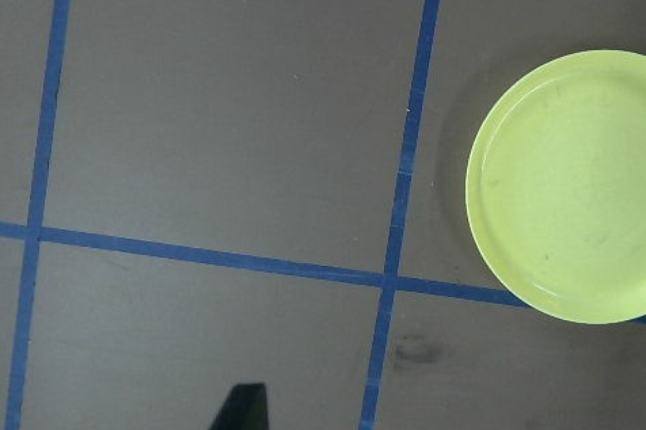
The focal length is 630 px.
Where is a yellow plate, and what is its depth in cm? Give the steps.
Pixel: (601, 179)
Edges: (600, 50), (600, 322)
Apparent span = 322 - 50 = 272 px
True span ≈ 18.5 cm
Depth = focal length × true span / apparent span = 630 × 18.5 / 272 = 42.8 cm
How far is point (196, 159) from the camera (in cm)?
42.4
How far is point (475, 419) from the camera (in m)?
0.447
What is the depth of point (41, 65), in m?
0.414
